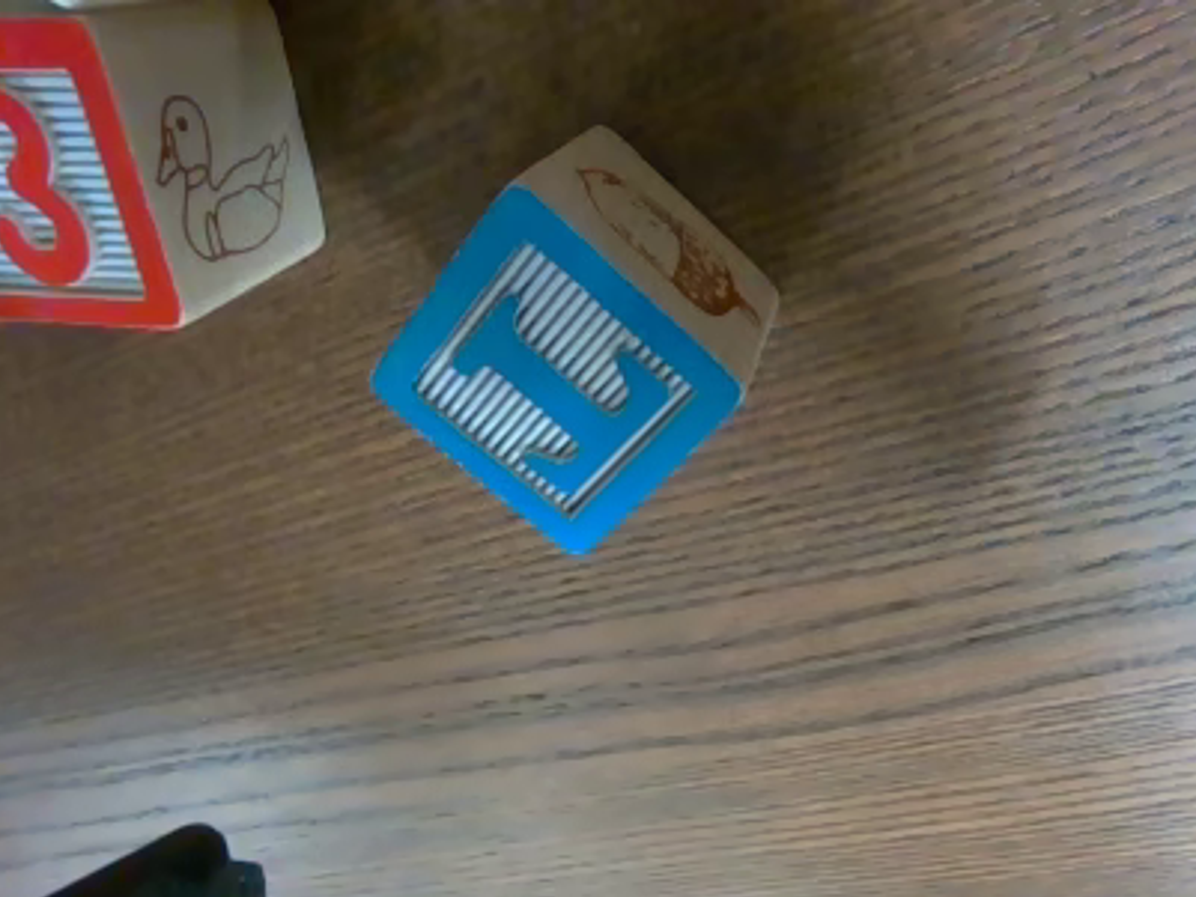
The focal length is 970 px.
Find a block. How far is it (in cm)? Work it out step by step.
Pixel: (565, 368)
Edge pixels: (466, 238), (696, 442)
Apparent size = √((696 - 466)² + (442 - 238)²) = 307 px
Actual size ≈ 2.9 cm
Distance = focal length × actual size / apparent size = 970 × 2.9 / 307 = 9.2 cm
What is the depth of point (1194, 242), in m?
0.11
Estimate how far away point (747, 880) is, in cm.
18.3
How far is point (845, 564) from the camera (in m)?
0.14
